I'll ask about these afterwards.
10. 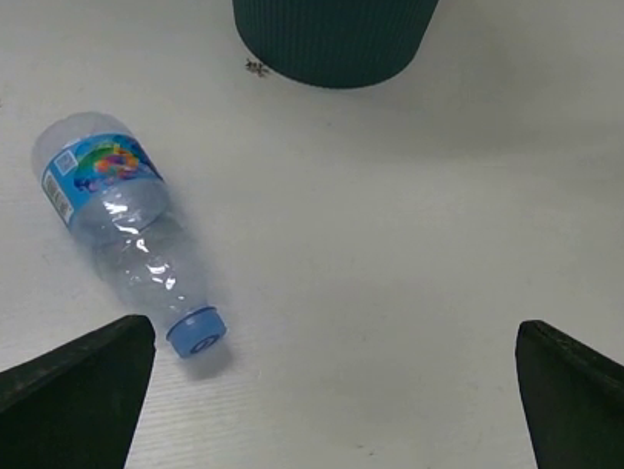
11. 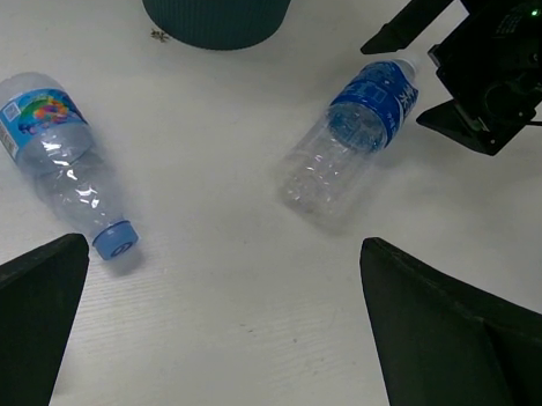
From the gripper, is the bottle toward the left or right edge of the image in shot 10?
left

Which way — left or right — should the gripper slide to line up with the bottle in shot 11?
left

